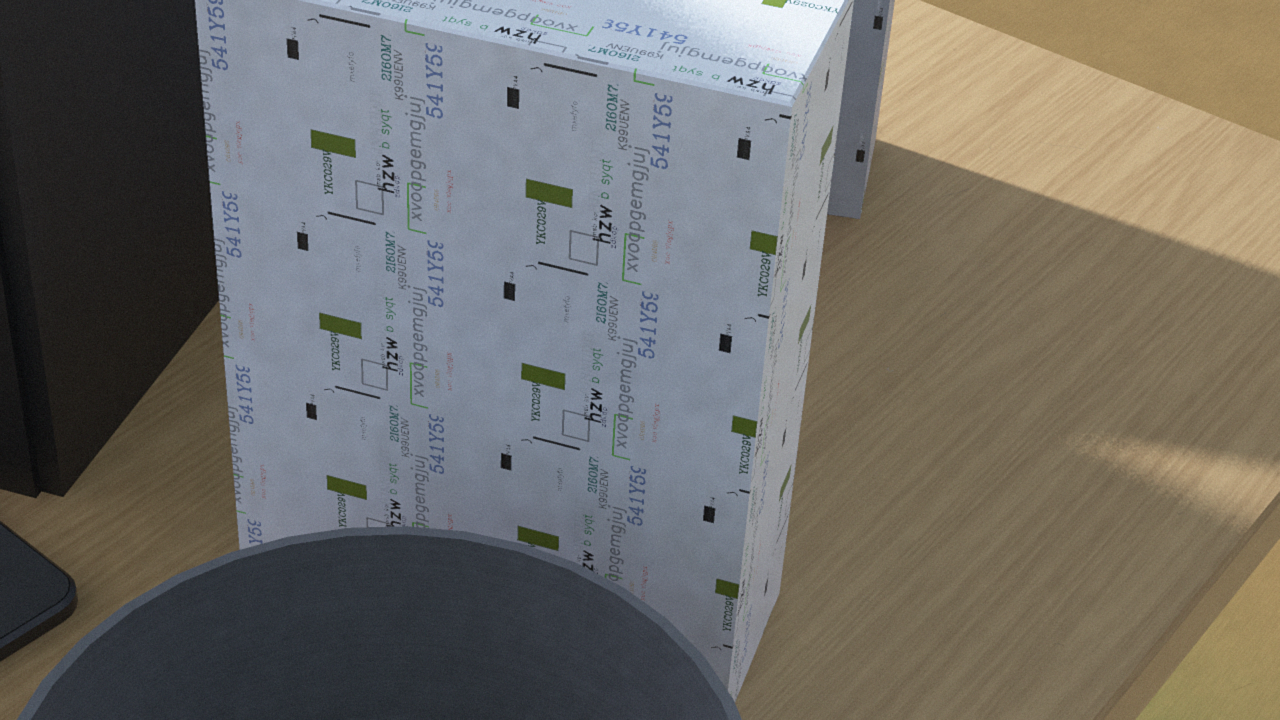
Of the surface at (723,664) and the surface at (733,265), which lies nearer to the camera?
The surface at (733,265).

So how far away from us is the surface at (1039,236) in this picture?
Around 0.844 m.

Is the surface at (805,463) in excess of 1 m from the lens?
No.

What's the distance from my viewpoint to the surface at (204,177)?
Around 0.751 m.

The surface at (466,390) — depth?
Around 0.593 m.

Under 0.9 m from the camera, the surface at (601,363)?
Yes.

